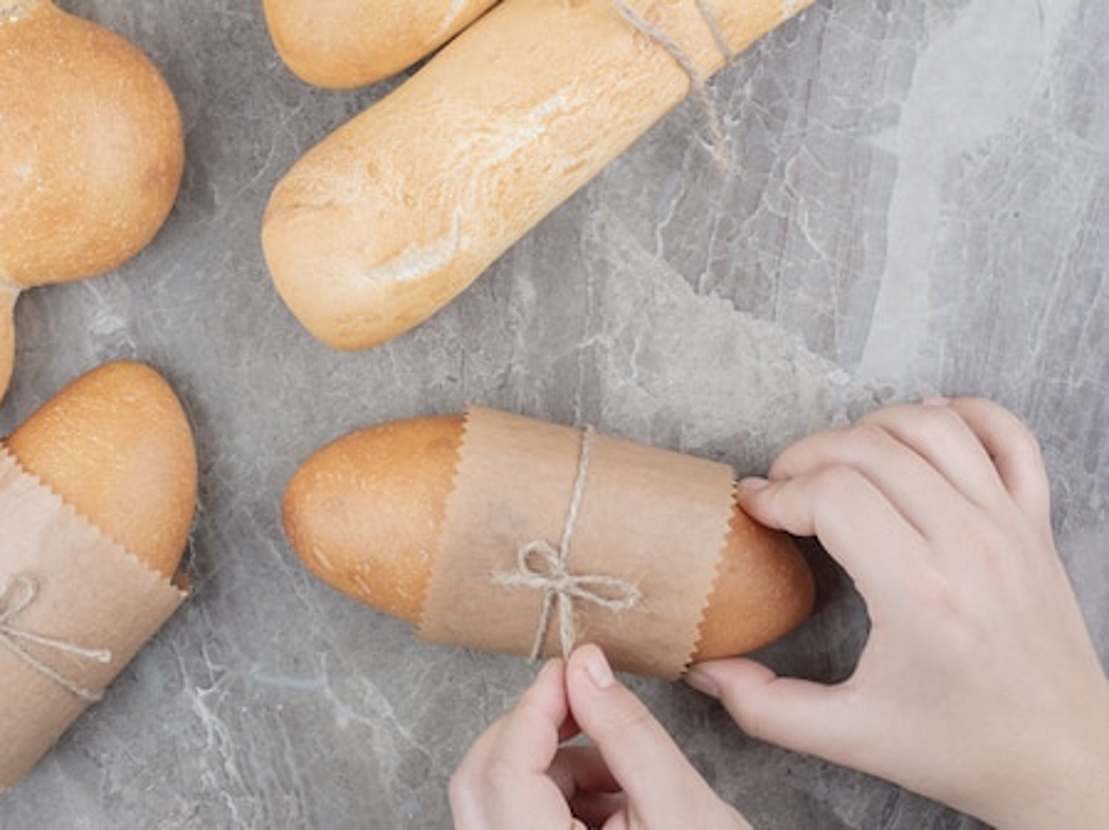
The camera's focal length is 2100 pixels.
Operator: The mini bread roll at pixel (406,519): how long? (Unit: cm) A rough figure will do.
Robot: About 16 cm, I think.
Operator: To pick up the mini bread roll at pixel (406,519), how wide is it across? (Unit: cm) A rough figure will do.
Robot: 6 cm, roughly.
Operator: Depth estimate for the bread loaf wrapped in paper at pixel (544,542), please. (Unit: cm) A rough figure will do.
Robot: Depth: 63 cm.
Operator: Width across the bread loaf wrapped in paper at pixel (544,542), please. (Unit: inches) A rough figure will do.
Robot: Just about 3 in.
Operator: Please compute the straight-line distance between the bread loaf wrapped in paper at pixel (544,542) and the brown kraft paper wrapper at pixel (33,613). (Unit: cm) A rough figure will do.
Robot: Approximately 16 cm.
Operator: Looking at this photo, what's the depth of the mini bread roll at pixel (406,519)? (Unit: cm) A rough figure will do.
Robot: The depth is 63 cm.
